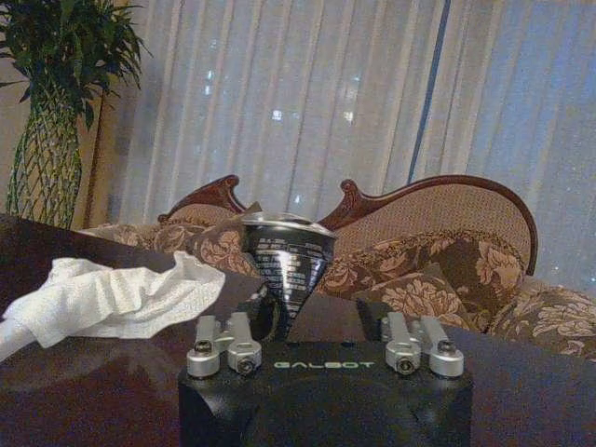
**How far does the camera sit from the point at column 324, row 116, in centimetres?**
The camera is 226.2 cm from the point at column 324, row 116.

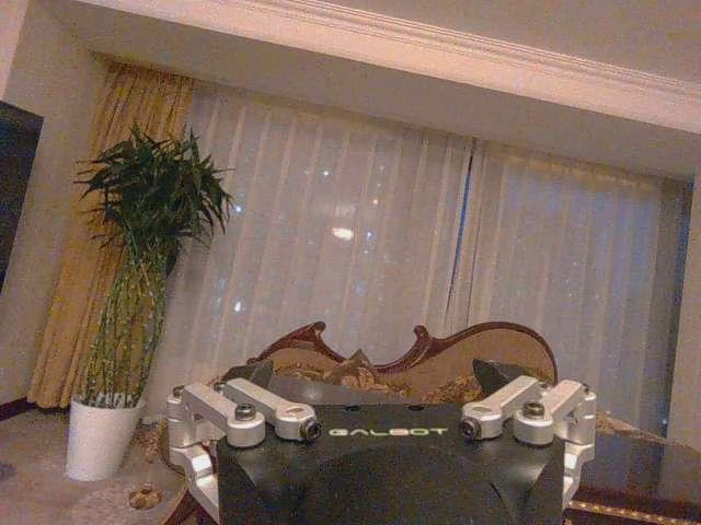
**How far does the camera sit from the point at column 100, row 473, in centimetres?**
The camera is 206.8 cm from the point at column 100, row 473.

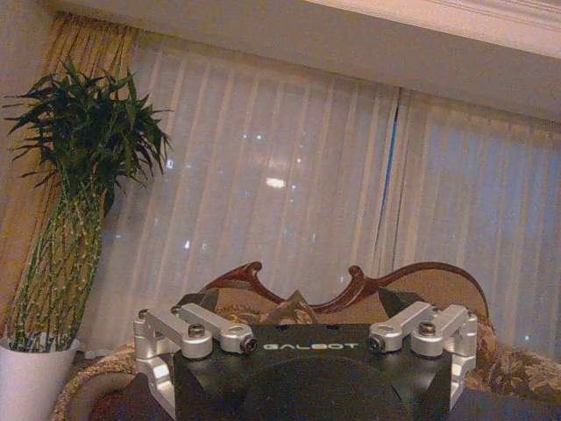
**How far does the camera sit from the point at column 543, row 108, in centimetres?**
The camera is 244.4 cm from the point at column 543, row 108.

